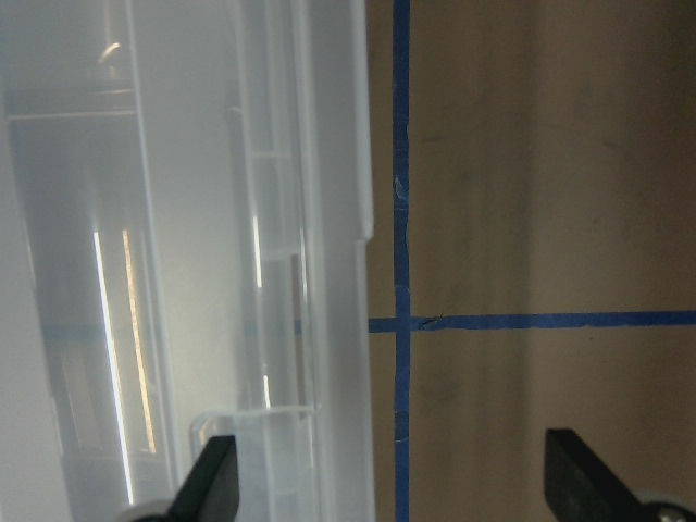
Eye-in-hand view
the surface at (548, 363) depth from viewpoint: 0.34 m
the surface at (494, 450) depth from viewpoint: 0.36 m
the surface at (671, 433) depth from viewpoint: 0.35 m
